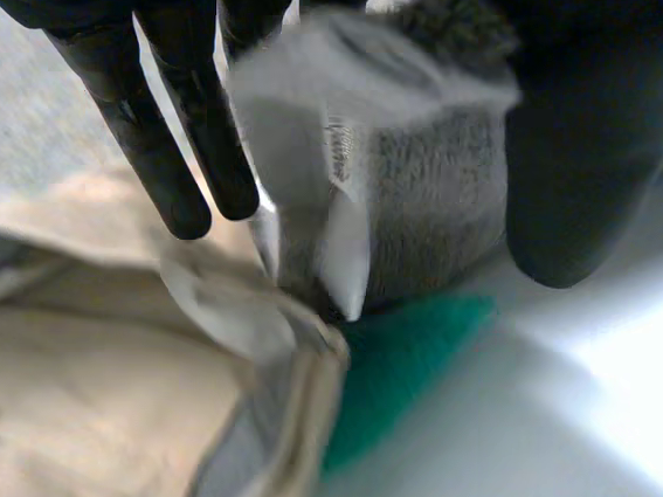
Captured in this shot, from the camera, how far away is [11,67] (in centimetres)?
51.8

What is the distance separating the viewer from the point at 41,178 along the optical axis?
0.55m

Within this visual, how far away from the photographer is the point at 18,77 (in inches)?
20.57

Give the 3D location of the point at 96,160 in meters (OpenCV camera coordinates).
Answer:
(-0.292, -0.109, 0.570)

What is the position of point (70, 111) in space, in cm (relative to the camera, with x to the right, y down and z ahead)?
(-31.2, -16.4, 54.8)

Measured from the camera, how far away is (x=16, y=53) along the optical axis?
517mm

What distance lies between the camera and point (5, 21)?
0.51 metres

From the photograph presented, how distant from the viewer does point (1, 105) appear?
52.3cm

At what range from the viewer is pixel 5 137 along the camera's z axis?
531 mm

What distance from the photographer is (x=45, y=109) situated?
53.8 centimetres

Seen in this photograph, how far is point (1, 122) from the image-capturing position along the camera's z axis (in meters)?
0.53
